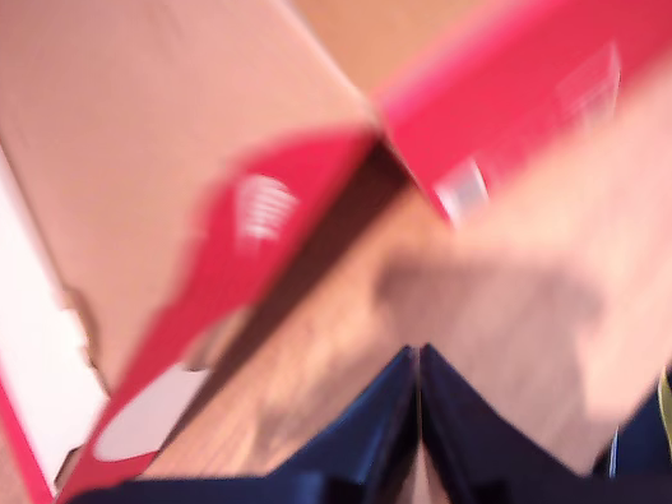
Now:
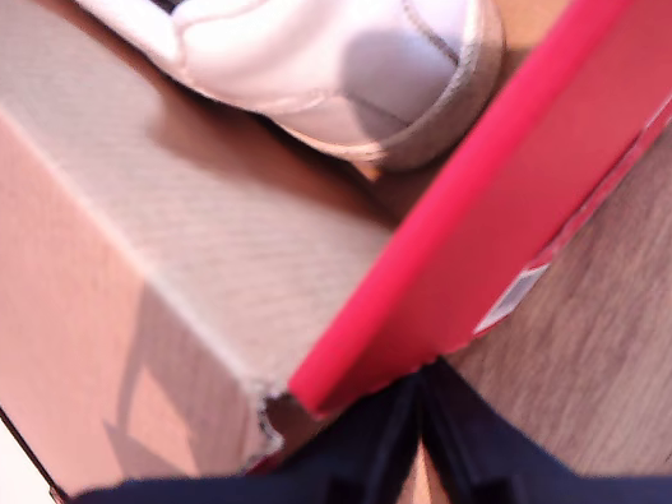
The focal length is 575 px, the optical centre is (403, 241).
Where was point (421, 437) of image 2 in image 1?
on the gripper
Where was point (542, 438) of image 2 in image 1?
[430, 310]
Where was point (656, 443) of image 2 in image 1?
[502, 317]
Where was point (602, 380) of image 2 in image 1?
[476, 275]
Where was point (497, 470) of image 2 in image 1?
on the gripper
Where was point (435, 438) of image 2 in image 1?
on the gripper
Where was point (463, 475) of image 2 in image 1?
on the gripper
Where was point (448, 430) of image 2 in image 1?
on the gripper
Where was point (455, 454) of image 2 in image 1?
on the gripper
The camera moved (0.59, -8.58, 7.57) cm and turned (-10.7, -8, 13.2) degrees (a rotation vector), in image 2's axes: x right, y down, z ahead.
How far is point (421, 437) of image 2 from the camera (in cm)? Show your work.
In image 1: it moves with the camera, so can't triangulate
Depth: about 11.9 cm
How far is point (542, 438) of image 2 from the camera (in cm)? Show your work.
In image 1: (430, 310)
Lens distortion: small
Corrected for the turn = (430, 310) rotated by (10.7, 8, -13.2) degrees = (514, 186)
Parallax in y = 186 - 438 = -252 px
Pixels from centre = 186 - 241 = -55 px
Depth = (focal length * move down - pixels from centre * move ahead) / parallax = (575 * (-8.58) - (-55) * 7.57) / (-252) = (-4933.5 - (-416.35)) / (-252) = -4517.15 / (-252) = 17.9 cm
